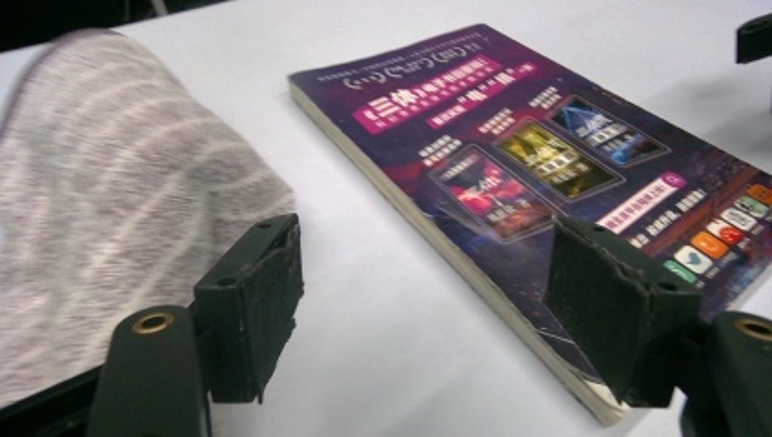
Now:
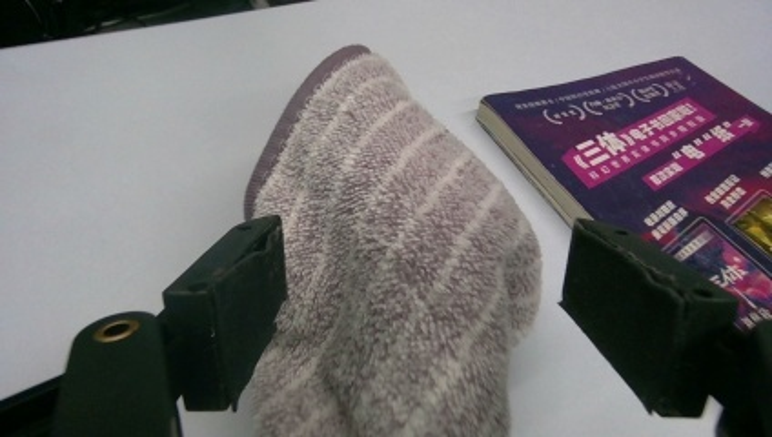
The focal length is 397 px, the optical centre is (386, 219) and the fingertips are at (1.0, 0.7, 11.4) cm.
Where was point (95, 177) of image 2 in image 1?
out of view
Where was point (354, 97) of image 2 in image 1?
[82, 79]
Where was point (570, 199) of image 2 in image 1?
[352, 144]
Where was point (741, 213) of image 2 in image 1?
[507, 136]
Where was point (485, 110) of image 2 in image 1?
[292, 86]
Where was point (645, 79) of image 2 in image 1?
[447, 44]
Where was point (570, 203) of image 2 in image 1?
[353, 147]
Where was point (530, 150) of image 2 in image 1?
[323, 111]
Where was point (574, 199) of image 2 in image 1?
[354, 144]
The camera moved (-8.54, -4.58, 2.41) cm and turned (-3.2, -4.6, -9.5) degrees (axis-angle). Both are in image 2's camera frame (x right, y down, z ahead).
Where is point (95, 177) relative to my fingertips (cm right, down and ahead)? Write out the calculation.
Match in image 1: out of view, so can't triangulate
Depth by eye ≈ 20.5 cm
Right of the camera ≈ -15.2 cm
Down from the camera ≈ -2.2 cm
Offset = (right, down, depth) - fingertips = (-15.2, -2.2, 20.5) - (1.0, 0.7, 11.4) = (-16.2, -2.9, 9.1) cm
Between the fingers? no
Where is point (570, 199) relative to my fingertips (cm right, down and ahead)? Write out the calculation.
Match in image 1: (352, 144)
Lens distortion: small
Corrected for the turn = (352, 144) rotated by (3.2, 4.6, 9.5) degrees = (398, 119)
Parallax in x = 398 - 570 = -172 px
Pixels from centre = 398 - 386 = 12 px
Depth = (focal length × move right - pixels from centre × move ahead) / parallax = (397 × (-8.54) - 12 × 2.41) / (-172) = (-3390.38 - 28.92) / (-172) = -3419.3 / (-172) = 19.9 cm
Right of the camera = (x - centre x) × depth / focal length = (570 - 386) × 19.9 / 397 = 9.2 cm
Down from the camera = (y - centre y) × depth / focal length = (199 - 219) × 19.9 / 397 = -1.0 cm
Offset = (right, down, depth) - fingertips = (9.2, -1.0, 19.9) - (1.0, 0.7, 11.4) = (8.2, -1.7, 8.5) cm
Between the fingers? no
